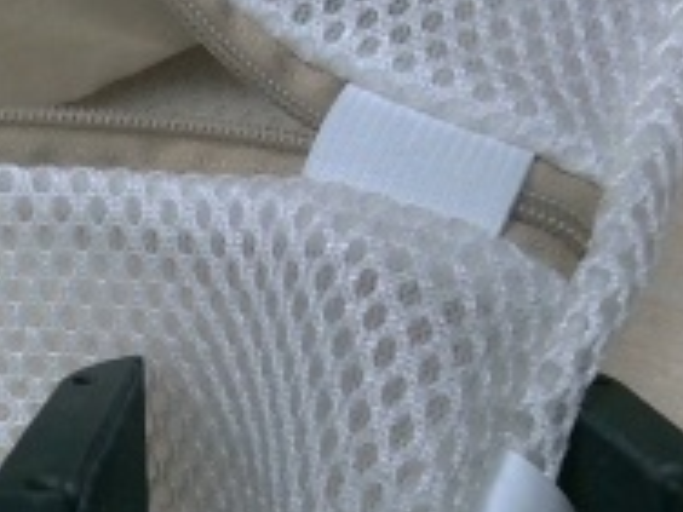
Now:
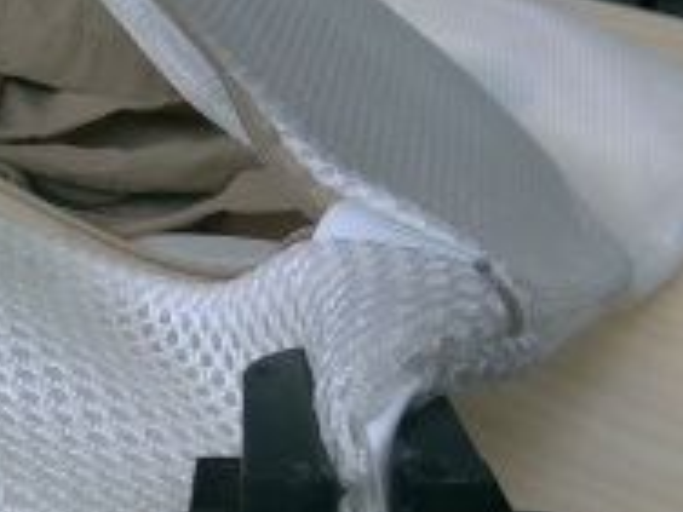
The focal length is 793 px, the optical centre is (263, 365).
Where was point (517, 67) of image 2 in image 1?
out of view
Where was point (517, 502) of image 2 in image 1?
out of view
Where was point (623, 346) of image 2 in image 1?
out of view
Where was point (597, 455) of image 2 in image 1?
out of view
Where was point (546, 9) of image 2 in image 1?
out of view
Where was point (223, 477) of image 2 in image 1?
on the gripper
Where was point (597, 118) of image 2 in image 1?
out of view
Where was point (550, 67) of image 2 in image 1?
out of view
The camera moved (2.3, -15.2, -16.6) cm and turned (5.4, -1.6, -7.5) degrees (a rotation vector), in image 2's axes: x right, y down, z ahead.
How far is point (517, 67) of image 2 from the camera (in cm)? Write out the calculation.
In image 1: out of view, so can't triangulate
Depth: about 40.9 cm
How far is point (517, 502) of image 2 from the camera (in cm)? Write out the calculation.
In image 1: out of view, so can't triangulate
Depth: about 31.9 cm
